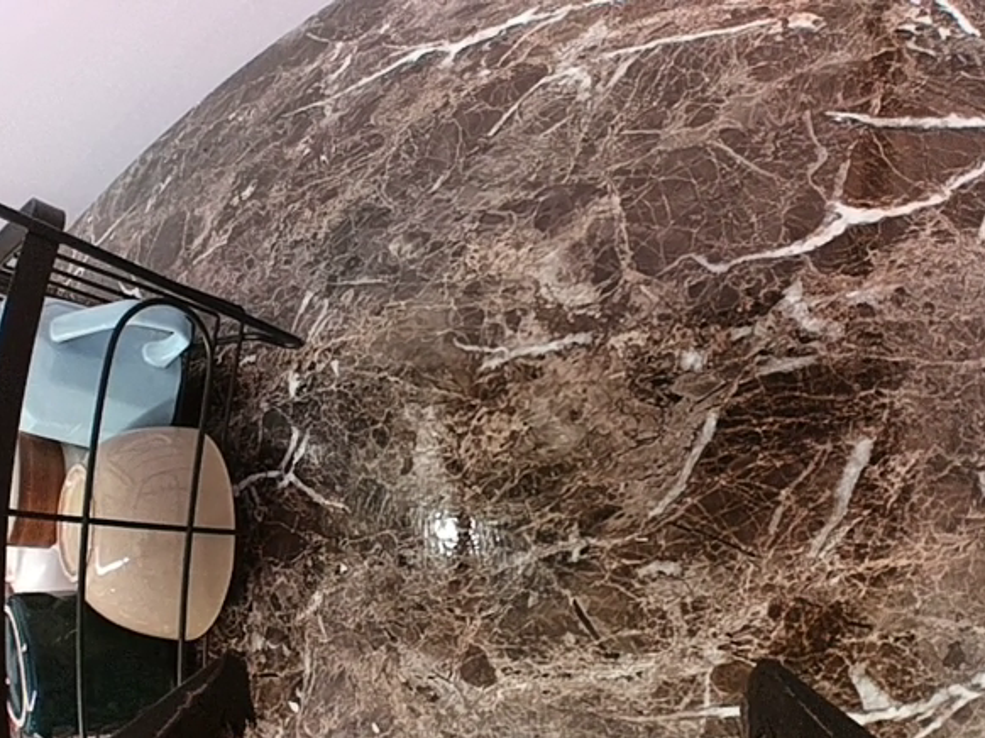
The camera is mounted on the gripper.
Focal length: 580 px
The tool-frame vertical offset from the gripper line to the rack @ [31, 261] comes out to 67 millimeters up.
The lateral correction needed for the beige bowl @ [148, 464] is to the left.
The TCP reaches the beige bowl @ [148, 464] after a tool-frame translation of 160 millimeters left, 37 millimeters down and 136 millimeters forward.
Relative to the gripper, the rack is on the left.
